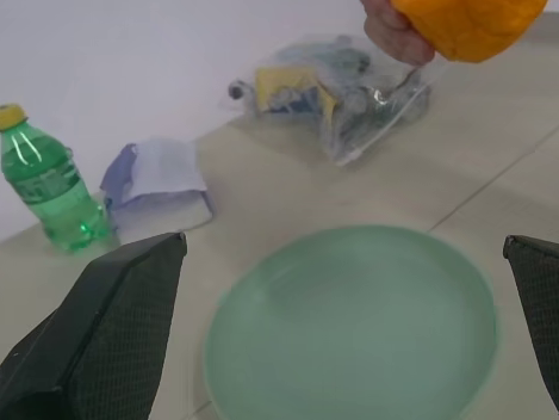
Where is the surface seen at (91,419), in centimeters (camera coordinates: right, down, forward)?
(-2.5, 2.8, 6.3)

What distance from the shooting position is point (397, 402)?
27.6cm

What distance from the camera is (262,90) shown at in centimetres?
64.3

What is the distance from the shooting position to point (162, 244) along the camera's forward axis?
3.58 inches

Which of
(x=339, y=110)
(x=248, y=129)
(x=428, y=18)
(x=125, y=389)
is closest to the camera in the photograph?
(x=125, y=389)

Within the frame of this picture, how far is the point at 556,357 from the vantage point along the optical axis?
0.270ft

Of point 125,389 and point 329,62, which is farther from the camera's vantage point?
point 329,62

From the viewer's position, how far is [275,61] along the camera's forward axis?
65.5 centimetres

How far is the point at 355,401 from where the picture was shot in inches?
11.24

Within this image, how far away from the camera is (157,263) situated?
0.088m

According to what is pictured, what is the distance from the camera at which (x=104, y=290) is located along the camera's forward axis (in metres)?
0.072

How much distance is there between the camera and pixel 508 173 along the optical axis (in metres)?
0.444

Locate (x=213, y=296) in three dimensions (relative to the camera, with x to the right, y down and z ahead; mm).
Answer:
(-57, 75, 418)

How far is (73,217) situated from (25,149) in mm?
85

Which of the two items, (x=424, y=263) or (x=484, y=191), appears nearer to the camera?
(x=424, y=263)

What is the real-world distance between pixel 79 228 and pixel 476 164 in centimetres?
43.2

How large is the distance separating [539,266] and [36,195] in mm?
518

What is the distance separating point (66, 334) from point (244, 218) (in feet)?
1.442

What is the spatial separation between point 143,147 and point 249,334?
12.29 inches

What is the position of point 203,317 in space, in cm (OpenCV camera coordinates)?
(-6.3, 9.0, 39.8)

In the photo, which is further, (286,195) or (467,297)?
(286,195)

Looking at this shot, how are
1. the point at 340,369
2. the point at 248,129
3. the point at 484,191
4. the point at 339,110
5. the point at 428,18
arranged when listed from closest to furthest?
the point at 428,18, the point at 340,369, the point at 484,191, the point at 339,110, the point at 248,129

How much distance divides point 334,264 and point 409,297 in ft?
0.240
